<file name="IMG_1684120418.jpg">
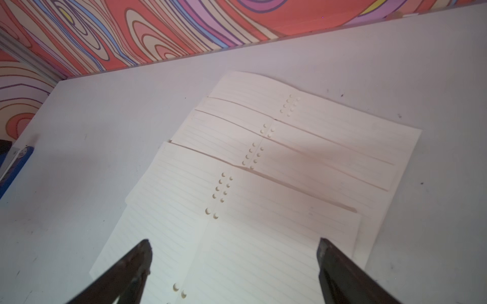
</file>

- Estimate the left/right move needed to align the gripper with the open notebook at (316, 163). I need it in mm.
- Right: 101 millimetres
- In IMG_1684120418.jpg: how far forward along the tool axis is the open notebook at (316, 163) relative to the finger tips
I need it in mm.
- 128 millimetres
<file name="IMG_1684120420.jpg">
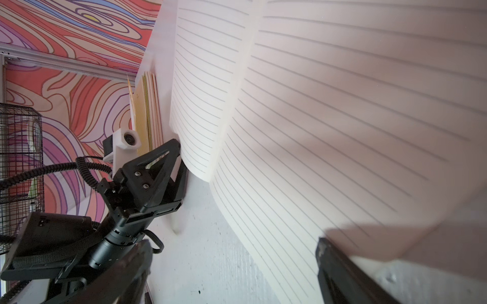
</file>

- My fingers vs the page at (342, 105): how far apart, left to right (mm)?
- Right: 54 millimetres
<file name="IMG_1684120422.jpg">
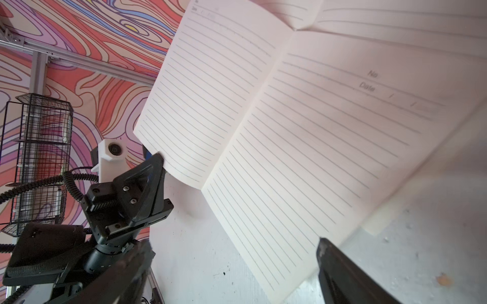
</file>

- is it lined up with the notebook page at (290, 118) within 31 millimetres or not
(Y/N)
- N
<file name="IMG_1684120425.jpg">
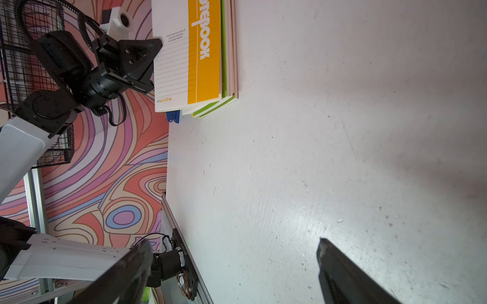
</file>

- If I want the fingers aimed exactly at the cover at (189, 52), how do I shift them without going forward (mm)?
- Left: 83 millimetres, then up: 100 millimetres
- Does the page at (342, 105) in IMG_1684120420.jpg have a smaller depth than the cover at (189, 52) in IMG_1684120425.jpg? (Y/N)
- Y
